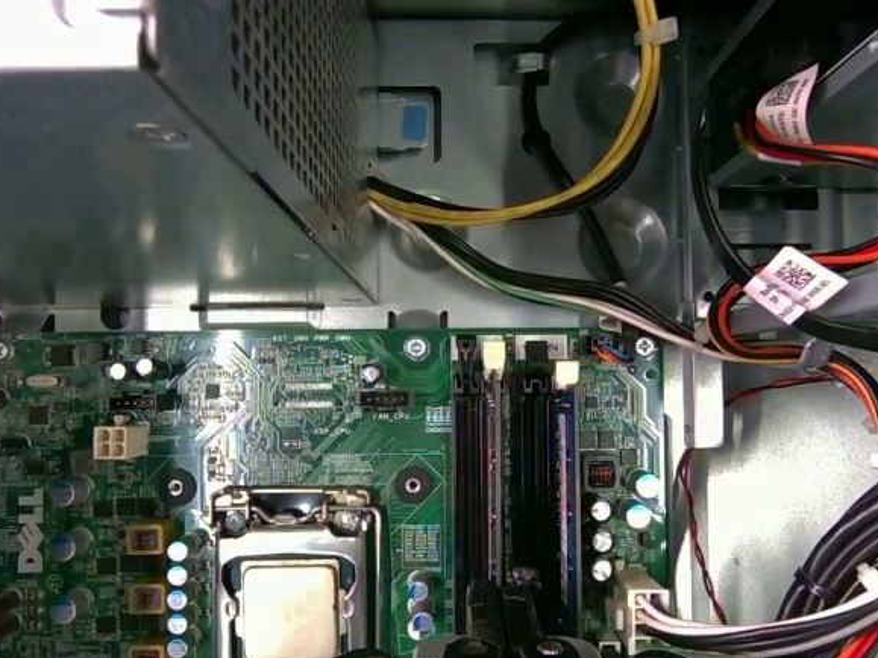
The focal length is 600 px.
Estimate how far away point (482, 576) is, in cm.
18.3
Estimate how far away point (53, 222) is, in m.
0.098
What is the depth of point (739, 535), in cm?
20.7
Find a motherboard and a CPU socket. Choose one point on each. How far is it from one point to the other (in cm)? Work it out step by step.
Motherboard: at (219, 511), depth ≈ 18.7 cm
CPU socket: at (301, 590), depth ≈ 18.4 cm
Offset across the image ≈ 3.5 cm
Depth offset = 18.7 - 18.4 = 0.3 cm
Total distance = √(offset across the image² + depth offset²) = √(3.5² + 0.3²) = 3.5 cm
